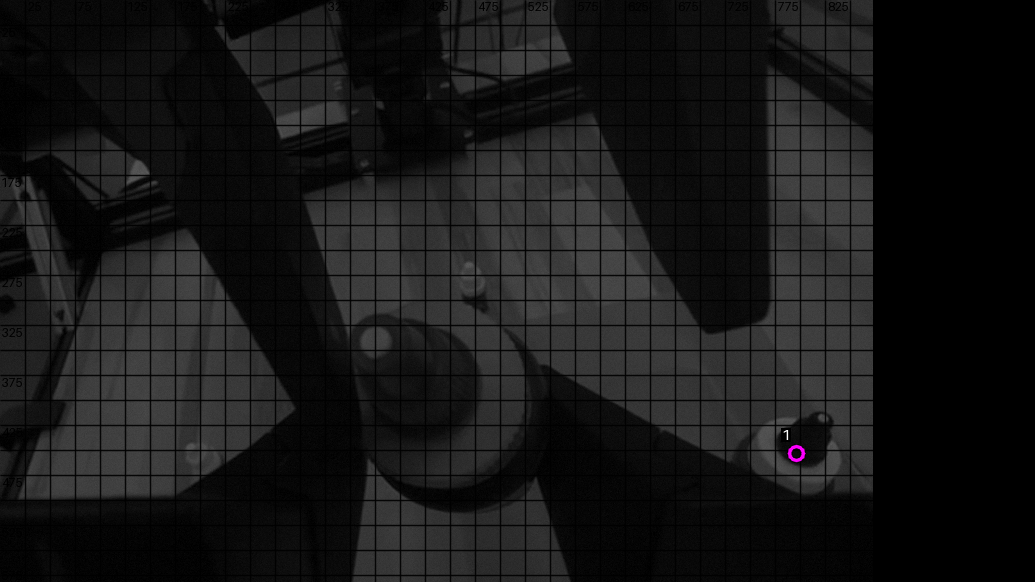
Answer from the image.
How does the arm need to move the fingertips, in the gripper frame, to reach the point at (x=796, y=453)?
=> The TCP reaches the point at (x=796, y=453) after a tool-frame translation of 14.0 cm to the right, 6.9 cm down and 6.7 cm forward.
